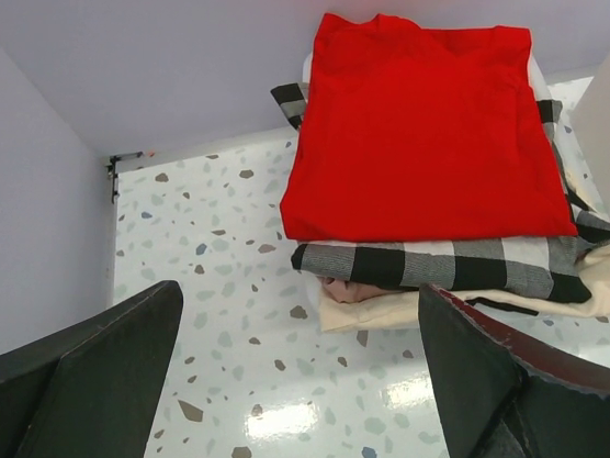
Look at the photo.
[request] What is the distance between the camera and the spot at [37, 53]?
Options: 46.9 cm | 26.4 cm | 83.6 cm | 14.8 cm
[reply] 46.9 cm
[request] Estimate depth: the spot at [165, 84].
Options: 23.5 cm | 35.3 cm | 53.1 cm | 15.6 cm
[reply] 53.1 cm
[request] Give me the direct distance from the spot at [165, 84] to the spot at [346, 137].
Options: 25.0 cm | 12.7 cm | 49.3 cm
[reply] 25.0 cm
[request] is the spot at [382, 261] closer than 20 cm to the camera
Options: No | Yes
[reply] No
